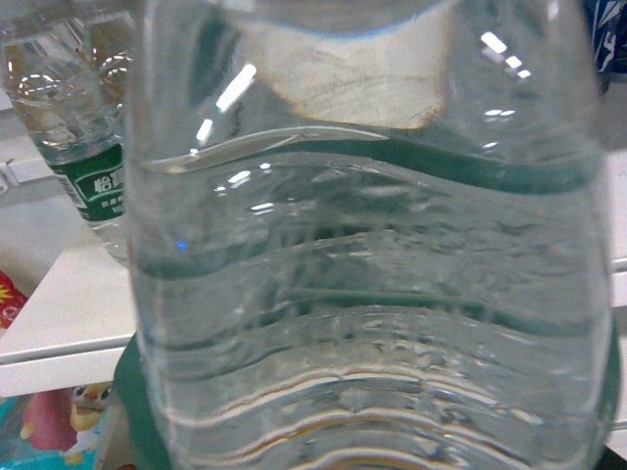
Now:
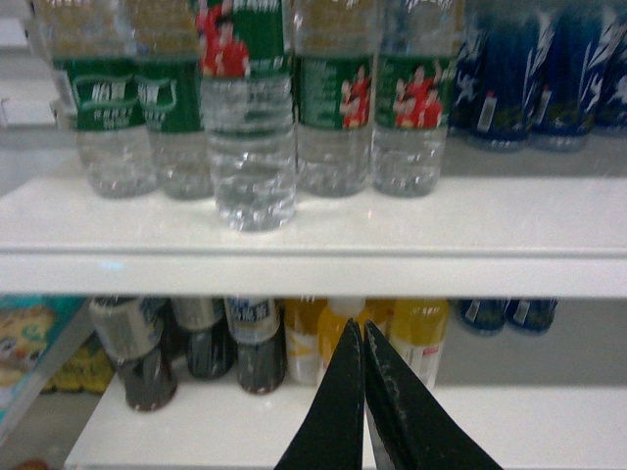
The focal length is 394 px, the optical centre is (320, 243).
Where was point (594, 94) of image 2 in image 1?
[606, 50]
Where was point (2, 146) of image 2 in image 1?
[19, 200]
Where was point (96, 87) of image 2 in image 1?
[97, 181]
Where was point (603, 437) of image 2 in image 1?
out of view
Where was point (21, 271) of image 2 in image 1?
[78, 366]
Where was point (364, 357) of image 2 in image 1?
on the gripper
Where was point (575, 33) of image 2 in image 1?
out of view
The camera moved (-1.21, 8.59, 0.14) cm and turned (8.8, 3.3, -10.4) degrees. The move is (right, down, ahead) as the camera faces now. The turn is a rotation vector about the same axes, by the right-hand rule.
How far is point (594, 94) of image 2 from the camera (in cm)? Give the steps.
Match in image 1: (606, 50)
Lens distortion: small
Without the rotation = (606, 50) rotated by (-8.8, -3.3, 10.4) degrees = (582, 173)
Shift in y = 173 − 94 = 79 px
Pixels from centre = 173 − 243 = -70 px
Depth = (focal length × move down − pixels from centre × move ahead) ÷ shift = (394 × 8.59 − (-70) × 0.14) ÷ 79 = (3384.46 − (-9.8)) ÷ 79 = 3394.26 ÷ 79 = 43.0 cm
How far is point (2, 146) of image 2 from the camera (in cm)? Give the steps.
Match in image 1: (19, 200)
Lens distortion: small
Without the rotation = (19, 200) rotated by (-8.8, -3.3, 10.4) degrees = (-5, 202)
Shift in y = 202 − 146 = 56 px
Pixels from centre = 202 − 243 = -41 px
Depth = (focal length × move down − pixels from centre × move ahead) ÷ shift = (394 × 8.59 − (-41) × 0.14) ÷ 56 = (3384.46 − (-5.74)) ÷ 56 = 3390.2 ÷ 56 = 60.5 cm
